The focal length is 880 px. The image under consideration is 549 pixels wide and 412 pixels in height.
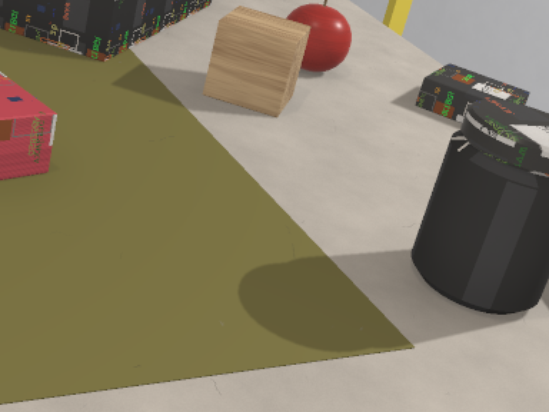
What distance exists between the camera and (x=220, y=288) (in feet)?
1.393

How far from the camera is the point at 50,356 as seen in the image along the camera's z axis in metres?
0.349

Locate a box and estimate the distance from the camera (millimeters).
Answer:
[461,90], 744 millimeters

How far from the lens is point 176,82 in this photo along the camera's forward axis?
0.672 meters

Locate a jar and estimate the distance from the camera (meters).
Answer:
(502,206), 0.437 meters

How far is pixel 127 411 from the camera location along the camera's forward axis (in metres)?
0.334

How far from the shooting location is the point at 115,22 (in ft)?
2.177

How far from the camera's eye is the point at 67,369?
345 millimetres

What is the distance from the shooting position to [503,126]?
0.438m

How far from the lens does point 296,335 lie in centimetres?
40.5
